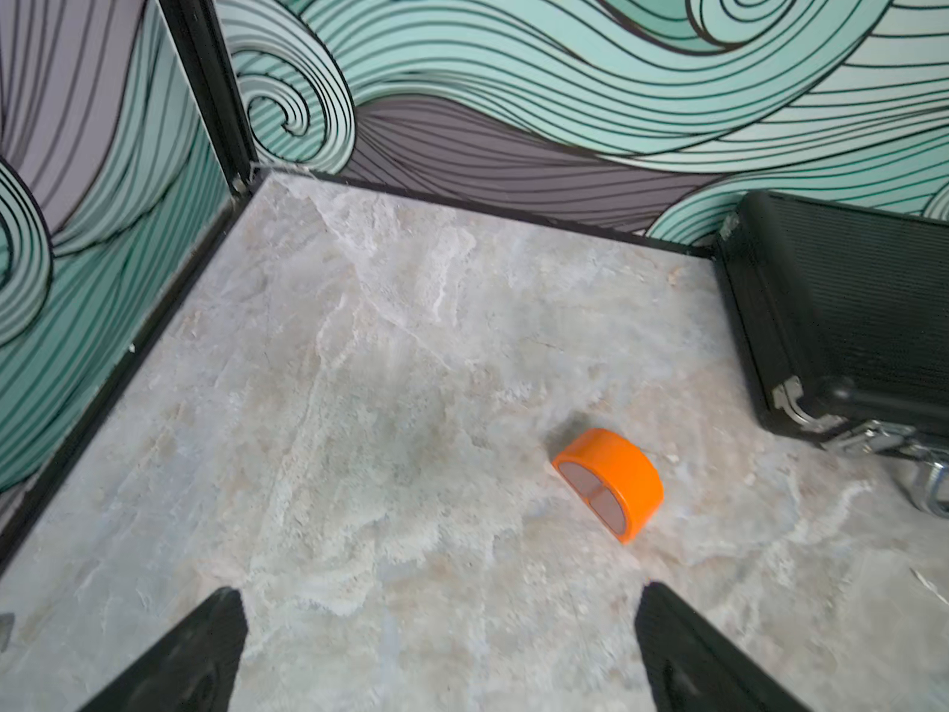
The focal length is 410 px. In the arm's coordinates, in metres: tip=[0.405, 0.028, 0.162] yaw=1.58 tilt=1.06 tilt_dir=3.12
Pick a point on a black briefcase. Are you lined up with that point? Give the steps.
Black briefcase: pixel (882, 314)
Where the gripper would land if lowered straight down: (421, 634)
Gap right in the picture: about 0.327 m
Gap up in the picture: about 0.183 m
Picture right, in the arm's axes = (cos(yaw), sin(yaw)) = (cos(1.58), sin(1.58)) = (-0.009, 1.000)
Picture up, in the arm's axes = (-sin(yaw), cos(yaw)) = (-1.000, -0.009)
Move = gap right * picture right + gap up * picture up = 0.327 * (-0.009, 1.000) + 0.183 * (-1.000, -0.009) = (-0.186, 0.325) m
New position = tip + move = (0.405, 0.028) + (-0.186, 0.325) = (0.219, 0.353) m
Distance to move = sqrt((-0.186)^2 + 0.325^2) = 0.374 m
Lined up (within 0.02 m)? 0.374 >= 0.02, so no
